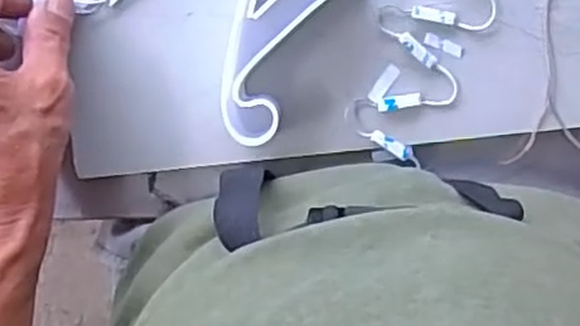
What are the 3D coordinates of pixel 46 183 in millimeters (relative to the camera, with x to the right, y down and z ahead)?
(-120, 9, 396)

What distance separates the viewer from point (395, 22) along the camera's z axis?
44.3 centimetres

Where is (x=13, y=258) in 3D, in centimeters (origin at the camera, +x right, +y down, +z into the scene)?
(-13.1, 4.4, 38.3)

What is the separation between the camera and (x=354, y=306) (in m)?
0.281

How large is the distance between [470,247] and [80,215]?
272 mm

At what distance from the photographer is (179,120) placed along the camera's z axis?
1.516 feet

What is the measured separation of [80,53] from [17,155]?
0.297 ft

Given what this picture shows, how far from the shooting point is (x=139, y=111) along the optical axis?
0.460 m

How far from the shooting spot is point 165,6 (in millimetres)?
445

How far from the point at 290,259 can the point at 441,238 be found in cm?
6.1

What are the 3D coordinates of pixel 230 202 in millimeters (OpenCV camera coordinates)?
(-28, 18, 374)

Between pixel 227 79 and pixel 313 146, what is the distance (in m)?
0.074

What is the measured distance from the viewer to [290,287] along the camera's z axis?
0.294 metres

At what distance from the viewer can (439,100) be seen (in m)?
0.450

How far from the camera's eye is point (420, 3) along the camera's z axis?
43.8 cm

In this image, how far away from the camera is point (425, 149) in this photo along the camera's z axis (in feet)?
1.523
